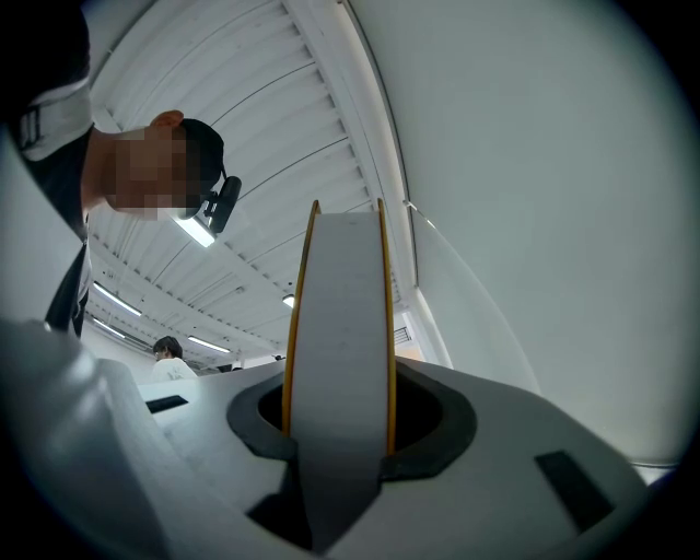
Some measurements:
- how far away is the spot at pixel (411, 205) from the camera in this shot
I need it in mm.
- roughly 1478mm
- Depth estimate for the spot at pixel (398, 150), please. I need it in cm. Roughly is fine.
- roughly 112cm
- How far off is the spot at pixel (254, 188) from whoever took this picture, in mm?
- roughly 1398mm
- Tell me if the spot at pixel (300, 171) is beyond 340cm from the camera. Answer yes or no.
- no
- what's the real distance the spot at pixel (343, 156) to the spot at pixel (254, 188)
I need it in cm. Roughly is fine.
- roughly 92cm
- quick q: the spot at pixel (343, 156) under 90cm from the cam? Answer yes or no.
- no
